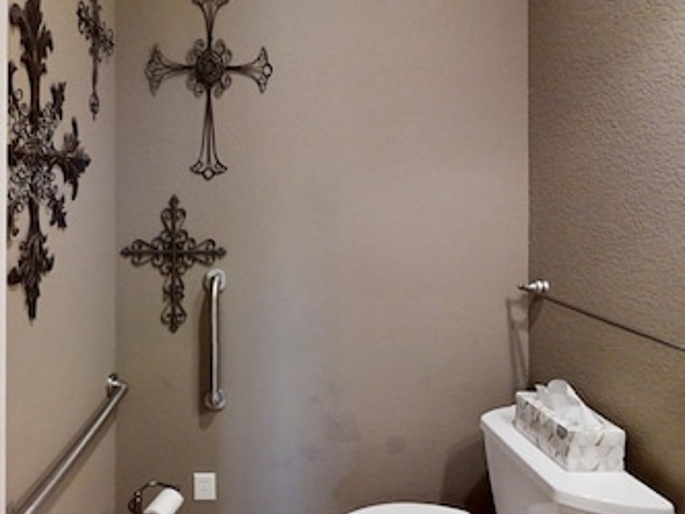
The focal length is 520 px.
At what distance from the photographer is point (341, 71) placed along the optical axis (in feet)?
6.55

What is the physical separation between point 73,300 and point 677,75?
1629 millimetres

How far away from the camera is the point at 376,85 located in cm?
201

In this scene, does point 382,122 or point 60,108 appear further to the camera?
point 382,122

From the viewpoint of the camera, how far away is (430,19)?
6.73 ft

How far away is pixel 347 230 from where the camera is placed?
1.97 metres

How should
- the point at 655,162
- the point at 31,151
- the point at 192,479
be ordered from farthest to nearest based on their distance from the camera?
the point at 192,479
the point at 655,162
the point at 31,151

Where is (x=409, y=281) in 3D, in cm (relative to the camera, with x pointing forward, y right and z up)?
(199, 23, -10)

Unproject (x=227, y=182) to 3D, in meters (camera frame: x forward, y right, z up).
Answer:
(1.91, -0.43, 0.27)

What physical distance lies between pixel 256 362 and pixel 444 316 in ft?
2.34

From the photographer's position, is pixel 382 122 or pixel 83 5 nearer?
pixel 83 5

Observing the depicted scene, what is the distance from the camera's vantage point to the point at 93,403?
5.11 ft

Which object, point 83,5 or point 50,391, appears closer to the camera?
point 50,391

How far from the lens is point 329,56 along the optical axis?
1.99 meters

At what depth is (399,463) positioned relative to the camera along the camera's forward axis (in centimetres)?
196

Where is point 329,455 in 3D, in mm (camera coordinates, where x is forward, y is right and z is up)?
(1926, -61, -746)

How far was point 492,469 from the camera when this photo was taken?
1.63 m

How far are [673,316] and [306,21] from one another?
1.49 metres

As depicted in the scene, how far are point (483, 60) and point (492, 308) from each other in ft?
2.94

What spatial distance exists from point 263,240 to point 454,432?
1.01m

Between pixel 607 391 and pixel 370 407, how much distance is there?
30.0 inches

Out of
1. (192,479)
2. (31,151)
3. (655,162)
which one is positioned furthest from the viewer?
(192,479)

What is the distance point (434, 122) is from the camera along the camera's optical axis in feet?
6.68
